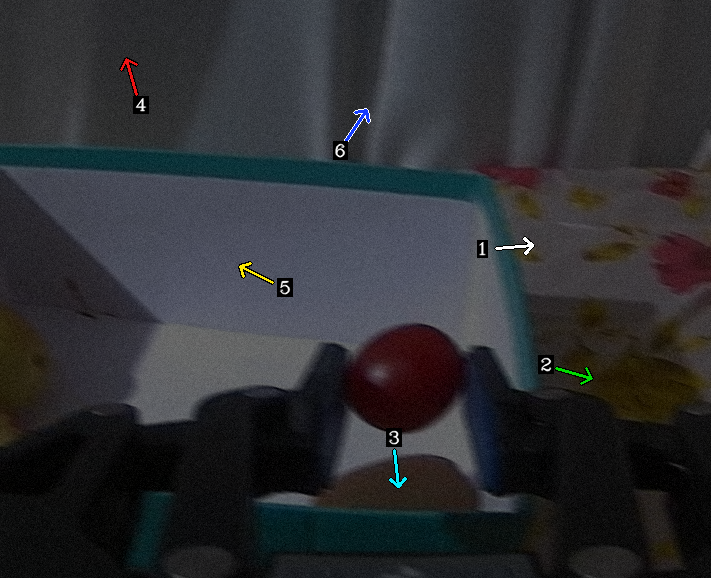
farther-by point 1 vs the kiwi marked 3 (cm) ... 22.7
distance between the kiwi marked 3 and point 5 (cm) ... 15.9
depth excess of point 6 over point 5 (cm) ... 17.3
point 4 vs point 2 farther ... point 4
